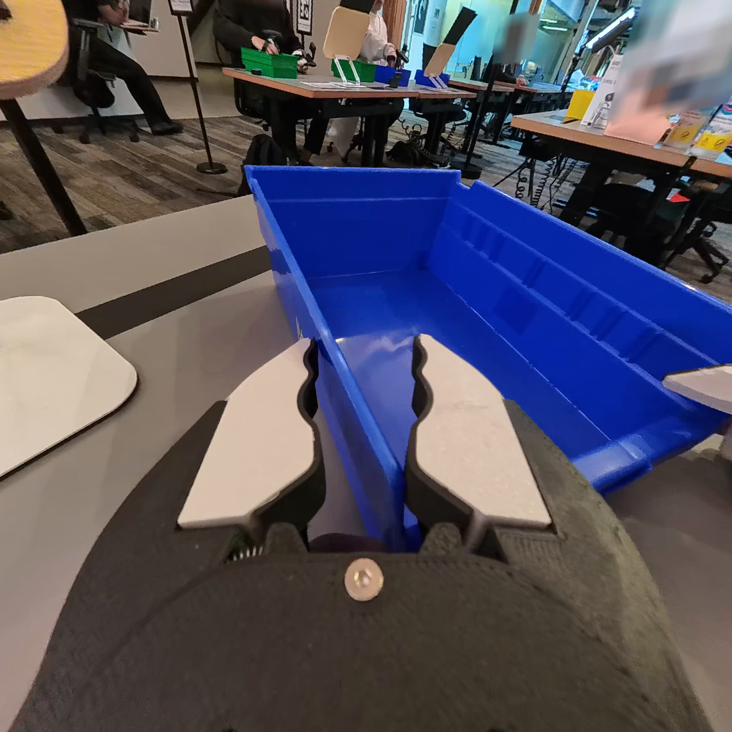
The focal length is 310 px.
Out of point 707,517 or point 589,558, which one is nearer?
point 589,558

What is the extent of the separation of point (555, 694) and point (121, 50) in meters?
4.763

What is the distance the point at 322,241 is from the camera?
0.295 m

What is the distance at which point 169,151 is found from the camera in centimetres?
287.3

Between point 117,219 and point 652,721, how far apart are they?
2.553m

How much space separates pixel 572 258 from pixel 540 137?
1478 millimetres

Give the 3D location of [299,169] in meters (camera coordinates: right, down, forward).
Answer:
(-0.055, -0.161, 0.251)

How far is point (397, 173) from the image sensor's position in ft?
0.930

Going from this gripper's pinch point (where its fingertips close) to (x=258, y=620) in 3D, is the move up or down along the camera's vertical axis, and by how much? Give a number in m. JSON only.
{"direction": "down", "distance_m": 0.047}

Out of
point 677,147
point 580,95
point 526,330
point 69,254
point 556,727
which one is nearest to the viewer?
point 556,727

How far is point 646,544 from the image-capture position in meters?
0.178

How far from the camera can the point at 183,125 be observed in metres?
3.583

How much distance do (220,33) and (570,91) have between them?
467.1 centimetres

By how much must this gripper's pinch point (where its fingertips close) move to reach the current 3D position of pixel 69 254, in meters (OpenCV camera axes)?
(-0.299, -0.101, 0.167)

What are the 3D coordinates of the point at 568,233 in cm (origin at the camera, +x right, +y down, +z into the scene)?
(14.8, -9.7, 22.4)

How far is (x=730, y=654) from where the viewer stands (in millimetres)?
147

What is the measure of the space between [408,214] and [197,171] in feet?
10.182

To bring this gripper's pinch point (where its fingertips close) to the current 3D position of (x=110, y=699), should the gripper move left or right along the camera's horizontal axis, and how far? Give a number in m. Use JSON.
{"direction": "left", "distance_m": 0.032}

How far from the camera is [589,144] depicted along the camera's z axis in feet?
3.738

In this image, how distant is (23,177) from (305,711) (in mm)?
3390

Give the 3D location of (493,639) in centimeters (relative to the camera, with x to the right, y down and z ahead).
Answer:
(1.8, 3.8, 4.3)

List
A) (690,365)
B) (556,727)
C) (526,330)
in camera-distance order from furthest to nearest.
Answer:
1. (526,330)
2. (690,365)
3. (556,727)

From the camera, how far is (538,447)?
0.251 ft

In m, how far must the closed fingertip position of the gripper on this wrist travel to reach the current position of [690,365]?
0.189

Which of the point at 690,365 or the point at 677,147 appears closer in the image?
the point at 690,365

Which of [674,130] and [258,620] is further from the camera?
[674,130]

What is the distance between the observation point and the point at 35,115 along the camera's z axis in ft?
9.314
